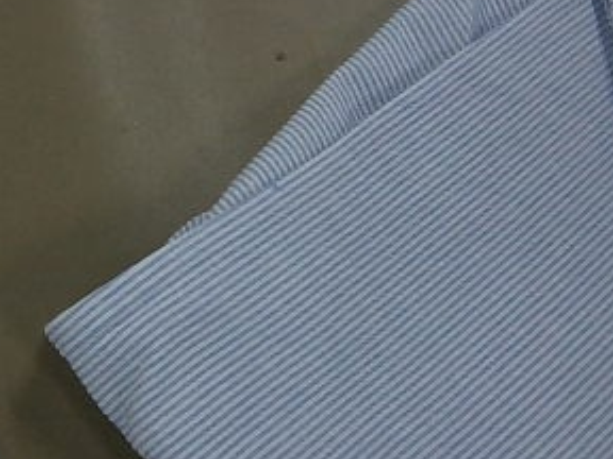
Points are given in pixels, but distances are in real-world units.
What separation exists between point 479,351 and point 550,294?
32 mm

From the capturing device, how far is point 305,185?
299 millimetres

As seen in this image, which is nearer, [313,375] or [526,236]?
[313,375]

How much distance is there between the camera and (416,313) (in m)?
0.31

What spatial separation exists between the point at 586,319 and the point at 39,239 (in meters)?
0.17

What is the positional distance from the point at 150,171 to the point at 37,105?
0.04m

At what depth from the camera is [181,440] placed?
265mm

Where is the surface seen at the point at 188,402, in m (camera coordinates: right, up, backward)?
(-0.032, -0.047, -0.268)

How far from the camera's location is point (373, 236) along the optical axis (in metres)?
0.31

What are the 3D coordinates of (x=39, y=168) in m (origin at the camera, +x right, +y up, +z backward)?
(-0.083, 0.019, -0.303)

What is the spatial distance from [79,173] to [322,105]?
8.0 cm

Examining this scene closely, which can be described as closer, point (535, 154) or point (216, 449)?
point (216, 449)

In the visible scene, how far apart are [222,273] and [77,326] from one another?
43 millimetres

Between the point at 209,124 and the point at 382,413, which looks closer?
the point at 382,413

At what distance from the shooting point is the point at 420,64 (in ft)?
1.10

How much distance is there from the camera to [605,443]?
0.31 meters

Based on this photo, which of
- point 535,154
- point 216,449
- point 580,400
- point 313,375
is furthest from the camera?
point 535,154

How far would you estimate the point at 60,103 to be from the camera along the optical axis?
31.0cm

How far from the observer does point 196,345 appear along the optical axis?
27.1cm

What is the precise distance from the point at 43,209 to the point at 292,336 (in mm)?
86

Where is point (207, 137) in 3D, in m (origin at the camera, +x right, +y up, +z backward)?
(-0.032, 0.030, -0.319)

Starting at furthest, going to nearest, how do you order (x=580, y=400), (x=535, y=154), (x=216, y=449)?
1. (x=535, y=154)
2. (x=580, y=400)
3. (x=216, y=449)

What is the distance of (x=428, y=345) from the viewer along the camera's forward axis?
307 mm
